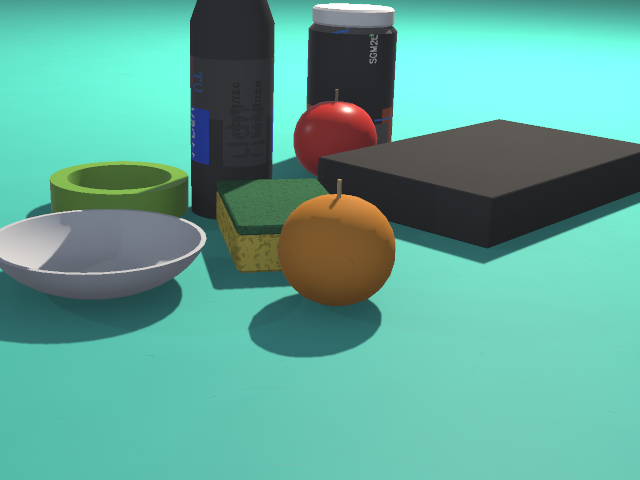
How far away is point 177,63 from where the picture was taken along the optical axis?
149.2 centimetres

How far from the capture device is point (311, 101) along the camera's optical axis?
890mm

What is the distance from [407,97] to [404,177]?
57.0 cm

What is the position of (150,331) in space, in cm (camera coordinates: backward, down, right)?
(-51.8, 4.8, -8.9)

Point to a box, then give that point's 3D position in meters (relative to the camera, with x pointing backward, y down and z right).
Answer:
(486, 178), at (-0.711, -0.044, 0.120)

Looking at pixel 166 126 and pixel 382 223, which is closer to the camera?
pixel 382 223

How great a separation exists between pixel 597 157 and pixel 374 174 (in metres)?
0.193

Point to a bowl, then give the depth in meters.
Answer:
(98, 251), 0.620 meters

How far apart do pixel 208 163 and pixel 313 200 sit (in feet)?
0.576

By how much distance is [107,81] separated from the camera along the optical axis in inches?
51.44

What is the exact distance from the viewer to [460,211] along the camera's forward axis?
2.228ft

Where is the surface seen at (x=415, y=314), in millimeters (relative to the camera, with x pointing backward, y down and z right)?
(-553, 42, 53)

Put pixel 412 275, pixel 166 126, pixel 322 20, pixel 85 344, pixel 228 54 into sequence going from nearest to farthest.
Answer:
pixel 85 344
pixel 412 275
pixel 228 54
pixel 322 20
pixel 166 126

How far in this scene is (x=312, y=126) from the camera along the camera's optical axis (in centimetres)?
80.7

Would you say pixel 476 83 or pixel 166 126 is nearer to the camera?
pixel 166 126

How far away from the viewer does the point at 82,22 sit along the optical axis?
202.9 centimetres

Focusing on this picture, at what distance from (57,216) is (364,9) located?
362 millimetres

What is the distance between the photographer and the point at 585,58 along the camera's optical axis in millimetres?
1709

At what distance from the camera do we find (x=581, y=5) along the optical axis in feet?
9.722
